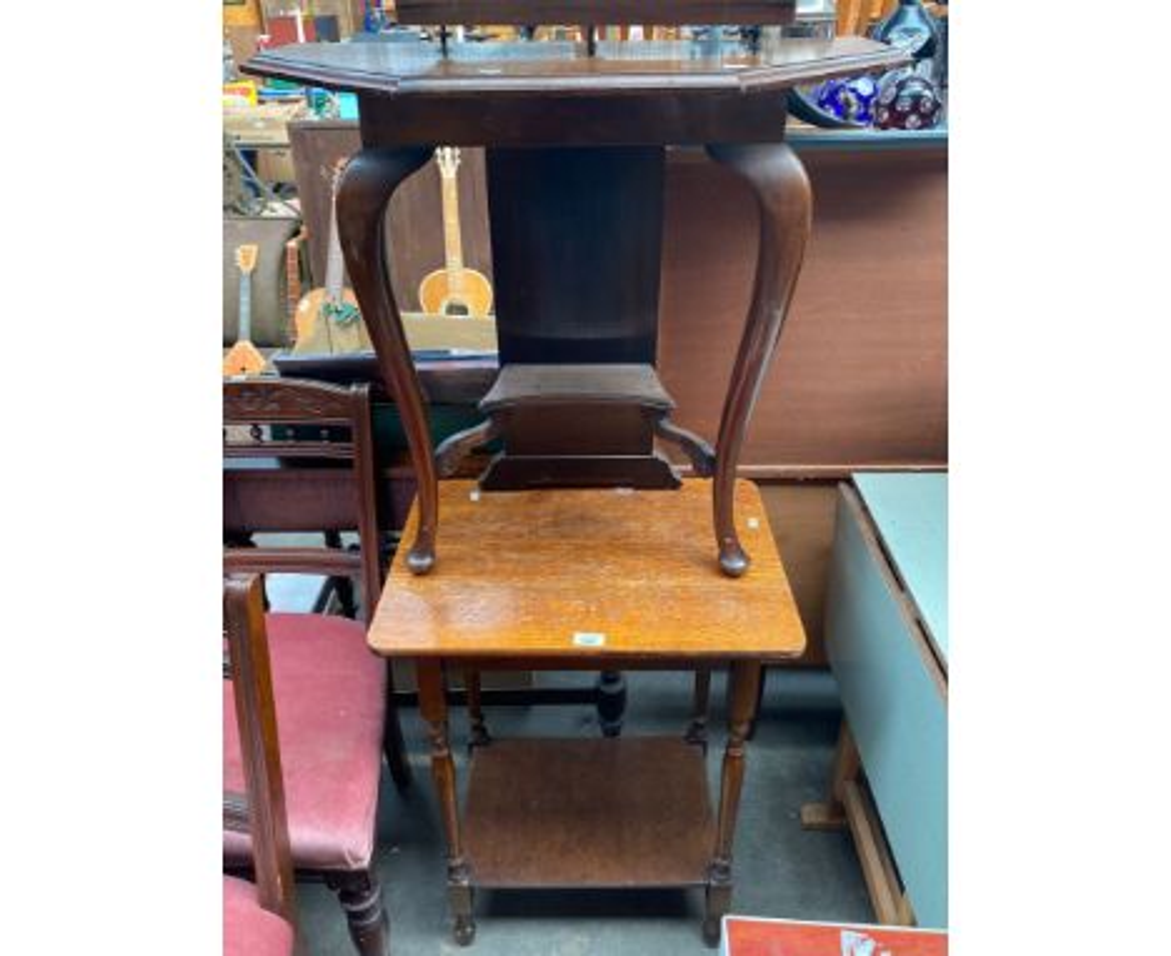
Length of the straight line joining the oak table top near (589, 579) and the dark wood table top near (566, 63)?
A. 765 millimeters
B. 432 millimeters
A
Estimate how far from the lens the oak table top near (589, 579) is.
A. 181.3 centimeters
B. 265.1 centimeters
A
